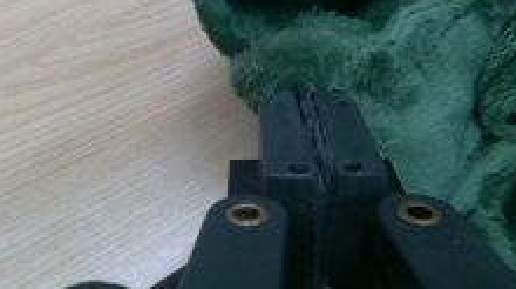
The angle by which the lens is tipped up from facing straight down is 27 deg.
